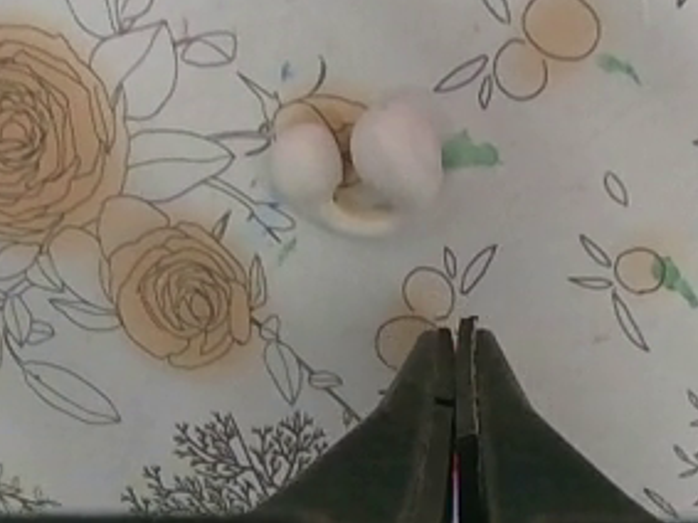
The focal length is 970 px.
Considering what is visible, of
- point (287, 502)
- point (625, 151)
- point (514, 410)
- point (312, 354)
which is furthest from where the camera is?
point (312, 354)

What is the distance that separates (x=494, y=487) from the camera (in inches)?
3.42

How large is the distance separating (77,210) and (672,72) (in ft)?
0.351

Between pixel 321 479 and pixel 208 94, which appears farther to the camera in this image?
pixel 208 94

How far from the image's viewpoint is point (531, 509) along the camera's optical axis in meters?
0.081

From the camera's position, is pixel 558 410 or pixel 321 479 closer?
pixel 321 479

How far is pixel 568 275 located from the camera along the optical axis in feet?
0.534

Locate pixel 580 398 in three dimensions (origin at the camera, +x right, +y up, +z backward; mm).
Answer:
(41, -24, -167)

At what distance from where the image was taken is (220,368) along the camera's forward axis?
7.15 inches

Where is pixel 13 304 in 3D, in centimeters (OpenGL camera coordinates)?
(-6.2, -0.8, -18.8)

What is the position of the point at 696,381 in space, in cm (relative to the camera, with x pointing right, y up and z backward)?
(6.0, -2.1, -16.2)

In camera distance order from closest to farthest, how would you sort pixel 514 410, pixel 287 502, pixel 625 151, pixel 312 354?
pixel 287 502 < pixel 514 410 < pixel 625 151 < pixel 312 354

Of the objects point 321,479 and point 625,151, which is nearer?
point 321,479

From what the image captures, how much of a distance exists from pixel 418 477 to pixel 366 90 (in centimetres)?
8.8

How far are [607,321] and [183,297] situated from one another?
76 millimetres

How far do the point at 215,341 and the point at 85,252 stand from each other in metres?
0.029

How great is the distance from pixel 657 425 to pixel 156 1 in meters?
0.113

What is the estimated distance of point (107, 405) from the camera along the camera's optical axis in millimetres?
189

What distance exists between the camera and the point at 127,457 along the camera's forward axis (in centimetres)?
19.0

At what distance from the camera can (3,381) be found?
7.58 inches

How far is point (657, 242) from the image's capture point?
0.518ft

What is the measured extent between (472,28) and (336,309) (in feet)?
0.178

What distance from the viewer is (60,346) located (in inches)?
7.40
